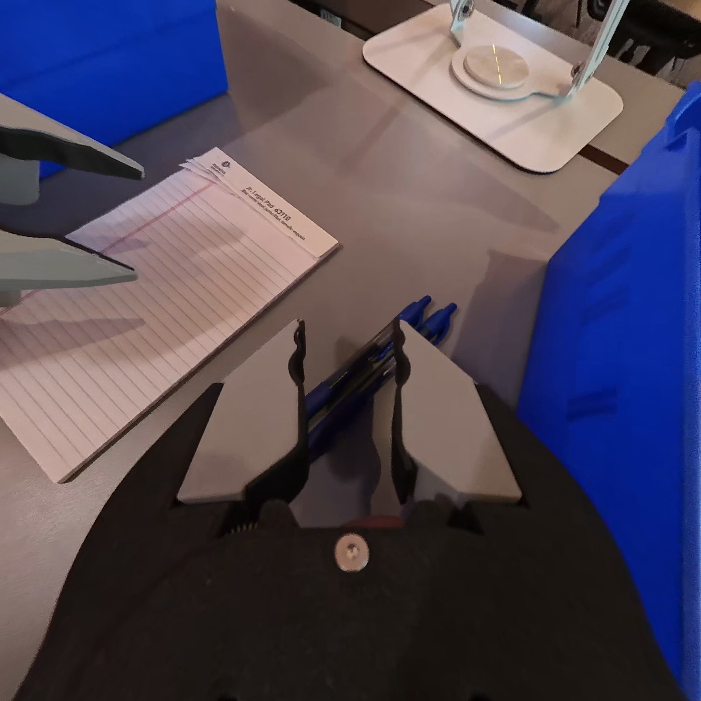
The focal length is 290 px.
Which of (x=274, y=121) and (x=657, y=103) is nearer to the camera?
(x=274, y=121)

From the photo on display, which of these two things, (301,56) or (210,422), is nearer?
(210,422)

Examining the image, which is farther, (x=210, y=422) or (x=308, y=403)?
(x=308, y=403)

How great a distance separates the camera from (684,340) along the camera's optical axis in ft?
0.268

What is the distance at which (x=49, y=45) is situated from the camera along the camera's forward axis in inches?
6.53

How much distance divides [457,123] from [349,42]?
0.151 m

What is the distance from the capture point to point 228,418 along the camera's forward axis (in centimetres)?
8.0

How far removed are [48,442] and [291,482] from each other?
0.160m

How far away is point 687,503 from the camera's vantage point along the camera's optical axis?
0.065 m

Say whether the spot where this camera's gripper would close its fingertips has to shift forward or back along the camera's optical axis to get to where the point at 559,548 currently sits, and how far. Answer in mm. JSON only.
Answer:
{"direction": "back", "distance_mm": 99}

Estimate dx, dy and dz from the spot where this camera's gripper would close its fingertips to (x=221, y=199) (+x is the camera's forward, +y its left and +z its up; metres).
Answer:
(0.060, 0.093, 0.095)

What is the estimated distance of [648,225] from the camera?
0.386ft

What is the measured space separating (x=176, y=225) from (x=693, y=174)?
262 mm

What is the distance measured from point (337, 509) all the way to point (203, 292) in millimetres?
150

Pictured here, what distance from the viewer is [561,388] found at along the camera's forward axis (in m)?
0.135

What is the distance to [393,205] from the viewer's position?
0.225 m

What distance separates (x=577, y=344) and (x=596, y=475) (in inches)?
2.56

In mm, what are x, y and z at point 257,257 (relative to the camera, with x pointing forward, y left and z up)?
(198, 62, 62)

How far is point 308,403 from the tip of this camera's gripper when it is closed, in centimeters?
4.9

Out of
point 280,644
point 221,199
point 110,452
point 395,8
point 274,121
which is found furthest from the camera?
point 395,8

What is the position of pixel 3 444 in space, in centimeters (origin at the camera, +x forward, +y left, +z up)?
(14.8, 17.5, -4.7)

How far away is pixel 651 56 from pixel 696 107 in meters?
2.145

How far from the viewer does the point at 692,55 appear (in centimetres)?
107.6

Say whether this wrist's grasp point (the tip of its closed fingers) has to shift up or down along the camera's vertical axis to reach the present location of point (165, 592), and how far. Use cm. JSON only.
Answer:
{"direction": "down", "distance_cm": 5.2}

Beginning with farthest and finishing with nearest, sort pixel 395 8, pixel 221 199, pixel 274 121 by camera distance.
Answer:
pixel 395 8
pixel 274 121
pixel 221 199

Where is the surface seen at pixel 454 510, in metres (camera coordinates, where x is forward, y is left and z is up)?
(0.064, -0.023, -0.035)

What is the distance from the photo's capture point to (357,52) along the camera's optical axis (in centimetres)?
29.2
